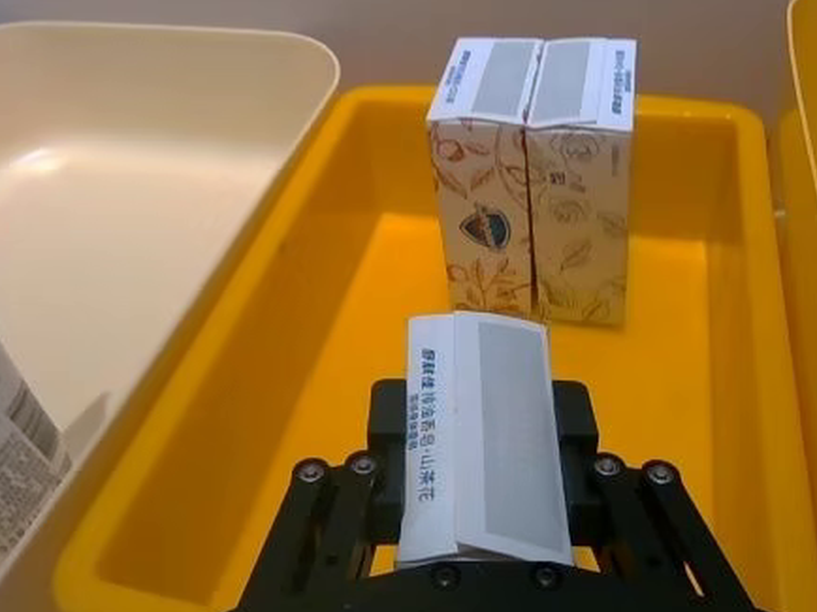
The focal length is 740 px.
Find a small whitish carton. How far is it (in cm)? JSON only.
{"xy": [584, 100], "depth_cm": 25.1}
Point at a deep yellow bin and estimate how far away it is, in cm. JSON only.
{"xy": [691, 386], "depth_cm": 28.6}
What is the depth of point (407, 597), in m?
0.118
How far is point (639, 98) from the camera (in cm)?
31.3
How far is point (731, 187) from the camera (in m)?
0.286
